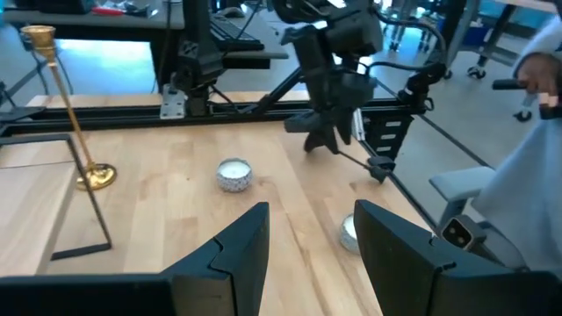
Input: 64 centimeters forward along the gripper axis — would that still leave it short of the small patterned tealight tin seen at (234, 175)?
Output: no
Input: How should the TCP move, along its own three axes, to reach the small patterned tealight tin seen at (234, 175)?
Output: left: 94 millimeters, then down: 134 millimeters, then forward: 350 millimeters
